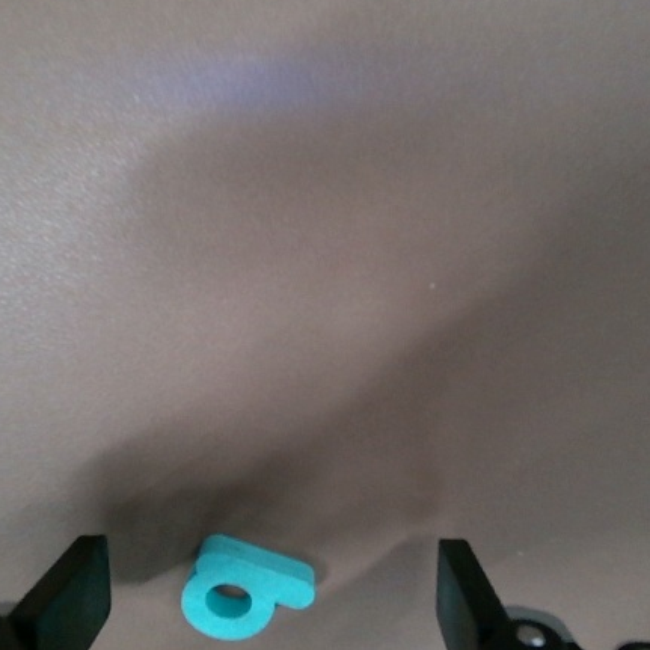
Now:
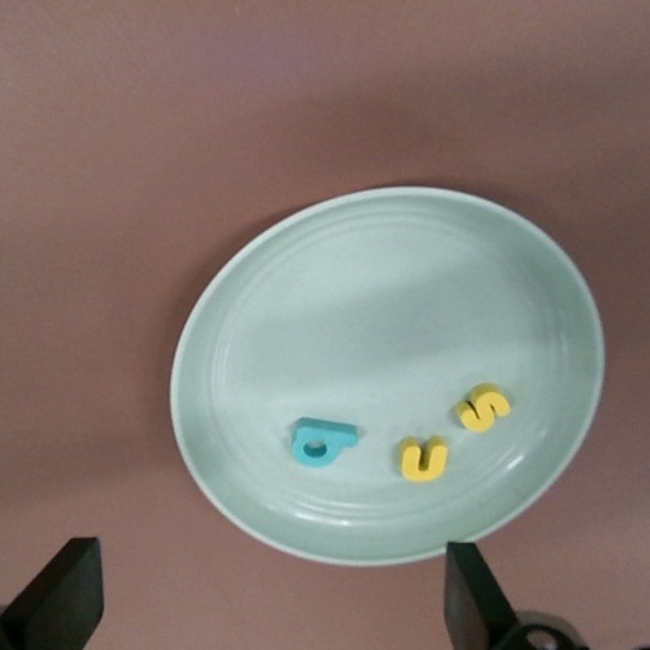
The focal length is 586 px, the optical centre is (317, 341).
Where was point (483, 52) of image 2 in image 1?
out of view
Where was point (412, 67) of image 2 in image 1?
out of view
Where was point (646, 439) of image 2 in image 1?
out of view
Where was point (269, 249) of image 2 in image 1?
out of view
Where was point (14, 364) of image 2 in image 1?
[553, 233]
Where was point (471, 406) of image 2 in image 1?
out of view
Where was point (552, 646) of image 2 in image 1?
on the gripper
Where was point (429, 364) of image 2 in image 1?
out of view
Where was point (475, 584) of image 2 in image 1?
on the gripper
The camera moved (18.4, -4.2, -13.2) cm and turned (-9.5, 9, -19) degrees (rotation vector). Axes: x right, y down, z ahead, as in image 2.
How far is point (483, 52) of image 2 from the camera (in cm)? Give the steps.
In image 1: out of view, so can't triangulate
Depth by eye ≈ 22.9 cm
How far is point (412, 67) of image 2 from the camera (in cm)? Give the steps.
In image 1: out of view, so can't triangulate
Depth by eye ≈ 23.0 cm
